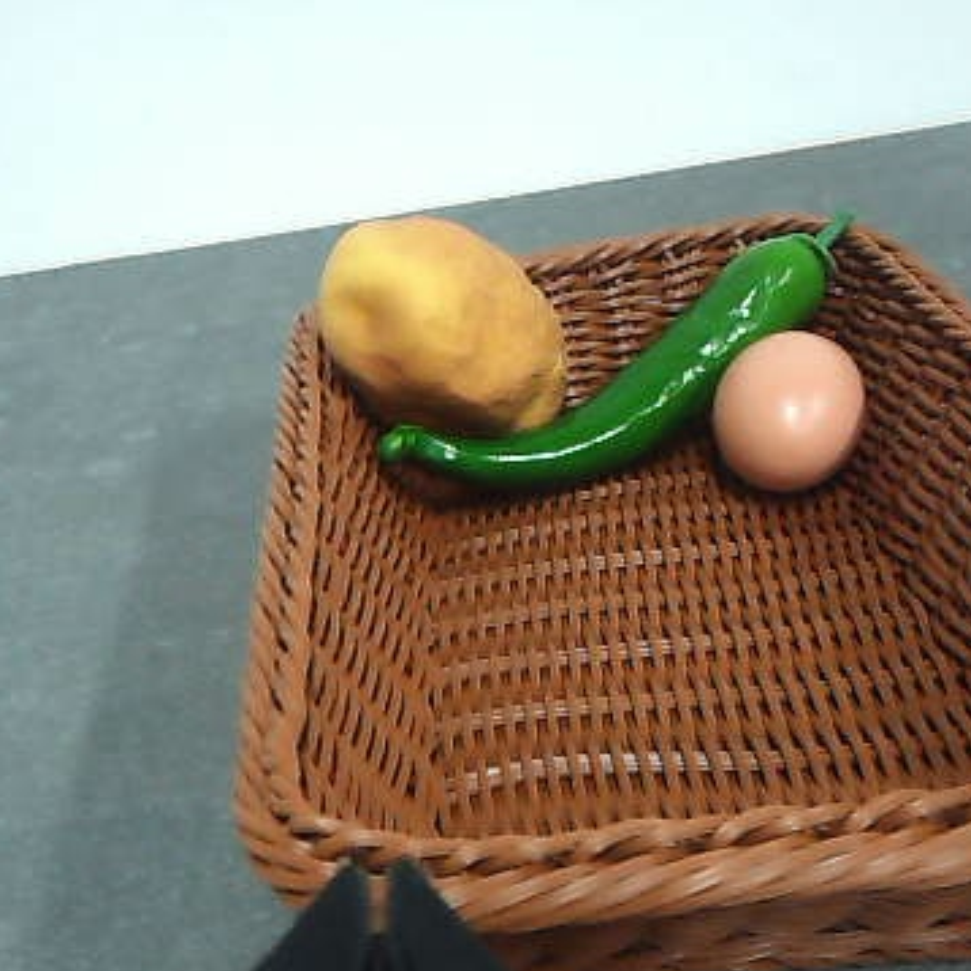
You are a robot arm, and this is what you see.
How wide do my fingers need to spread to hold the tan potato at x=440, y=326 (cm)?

7.9 cm

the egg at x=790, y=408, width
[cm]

4.3 cm

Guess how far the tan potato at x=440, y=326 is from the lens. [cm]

35.5 cm

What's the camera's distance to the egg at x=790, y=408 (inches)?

13.8 in

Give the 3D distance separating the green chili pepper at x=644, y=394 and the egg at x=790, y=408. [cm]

5.0 cm

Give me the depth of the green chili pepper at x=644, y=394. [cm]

38.7 cm

